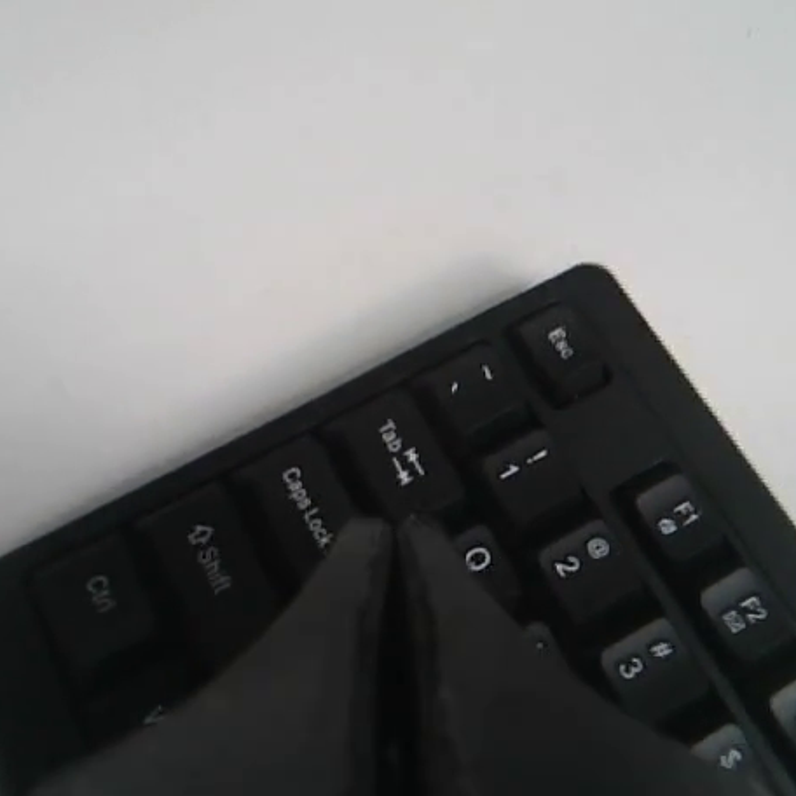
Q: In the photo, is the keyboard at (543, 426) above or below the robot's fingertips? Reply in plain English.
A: The keyboard at (543, 426) appears above the robot's fingertips in the photo.
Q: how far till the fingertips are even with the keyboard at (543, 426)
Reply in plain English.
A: 4.6 centimeters or so.
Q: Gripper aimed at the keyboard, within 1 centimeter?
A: No
